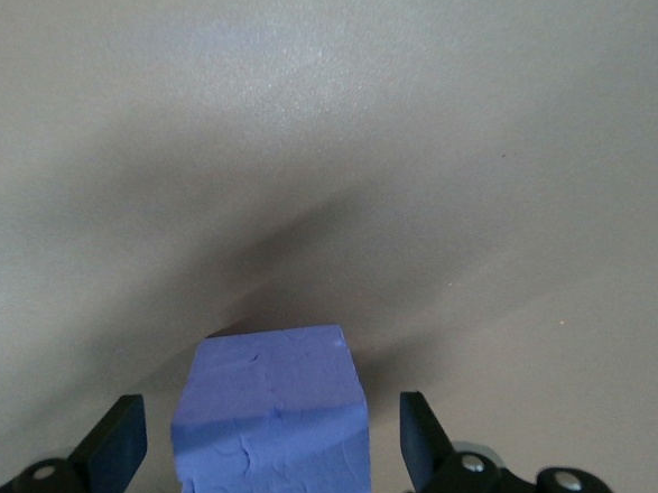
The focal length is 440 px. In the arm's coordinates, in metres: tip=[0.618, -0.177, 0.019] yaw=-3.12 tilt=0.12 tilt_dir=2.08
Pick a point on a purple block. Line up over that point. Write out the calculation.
Purple block: pixel (270, 422)
Going straight down, the gripper lands at: (273, 398)
Error right in the picture ≈ -0.001 m
Error up in the picture ≈ 0.013 m (as if seen from straight overhead; perspective puts the point's pixel below the landing spot)
Picture right, in the arm's axes = (cos(yaw), sin(yaw)) = (cos(-3.12), sin(-3.12)) = (-1.000, -0.022)
Picture up, in the arm's axes = (-sin(yaw), cos(yaw)) = (0.022, -1.000)
Move = error right × picture right + error up × picture up = -0.001 × (-1.000, -0.022) + 0.013 × (0.022, -1.000) = (0.001, -0.013) m
Target = tip + move = (0.618, -0.177) + (0.001, -0.013) = (0.619, -0.190) m
Length of the move = √(0.001² + (-0.013)²) = 0.013 m
Already lined up (within 0.02 m)? 0.013 < 0.02, so yes
